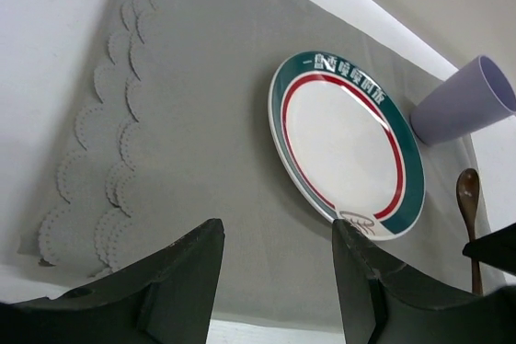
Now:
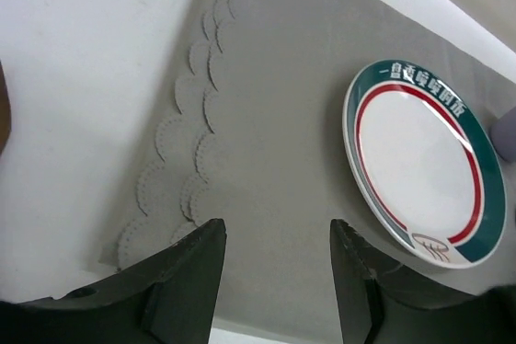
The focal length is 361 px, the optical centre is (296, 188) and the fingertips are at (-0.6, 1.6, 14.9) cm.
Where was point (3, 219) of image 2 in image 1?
out of view
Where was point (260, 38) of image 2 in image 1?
[183, 29]
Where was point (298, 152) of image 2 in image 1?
[226, 139]
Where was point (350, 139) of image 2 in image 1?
[277, 126]
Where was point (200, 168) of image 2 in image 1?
[126, 156]
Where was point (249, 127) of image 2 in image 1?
[175, 116]
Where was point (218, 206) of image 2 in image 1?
[146, 192]
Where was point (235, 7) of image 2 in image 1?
out of view
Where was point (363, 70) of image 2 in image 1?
[287, 60]
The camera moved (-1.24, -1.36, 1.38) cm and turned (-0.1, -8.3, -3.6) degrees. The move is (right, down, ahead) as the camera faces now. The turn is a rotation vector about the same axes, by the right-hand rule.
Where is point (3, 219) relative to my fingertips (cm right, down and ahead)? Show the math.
In image 1: out of view, so can't triangulate
Estimated depth ≈ 17.7 cm
Right of the camera ≈ -14.6 cm
Down from the camera ≈ 1.5 cm
Offset = (right, down, depth) − fingertips = (-14.6, 1.5, 17.7) − (-0.6, 1.6, 14.9) = (-14.0, -0.1, 2.8) cm
Between the fingers? no
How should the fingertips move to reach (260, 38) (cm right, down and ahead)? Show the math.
In image 1: (183, 29)
Lens distortion: small, but the parallax is too slight for a reliable depth
Estimated depth ≈ 29.0 cm
Right of the camera = (x − centre x) × depth / focal length = (260 − 296) × 29.0 / 361 = -2.9 cm
Down from the camera = (y − centre y) × depth / focal length = (38 − 188) × 29.0 / 361 = -12.0 cm
Offset = (right, down, depth) − fingertips = (-2.9, -12.0, 29.0) − (-0.6, 1.6, 14.9) = (-2.3, -13.6, 14.1) cm
Between the fingers? no
